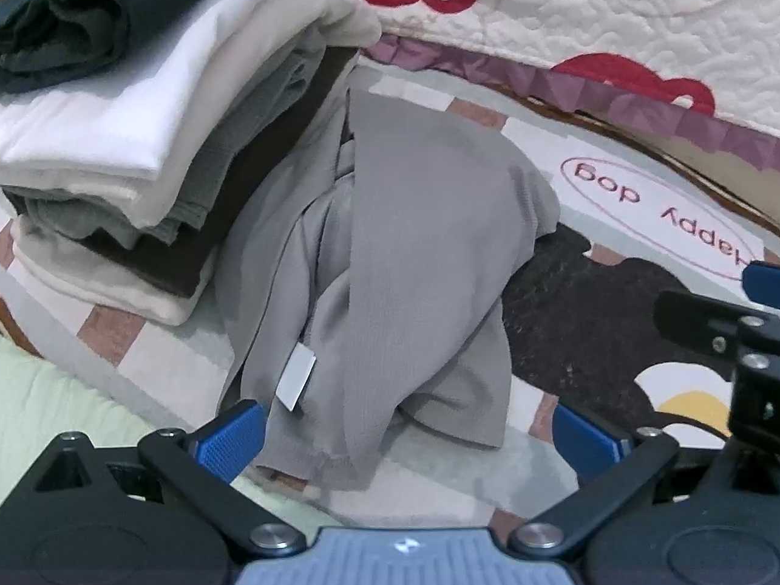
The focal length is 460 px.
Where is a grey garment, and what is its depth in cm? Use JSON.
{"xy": [400, 237], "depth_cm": 27.1}
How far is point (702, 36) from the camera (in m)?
0.319
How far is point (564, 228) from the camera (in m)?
0.398
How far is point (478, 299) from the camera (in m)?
0.294
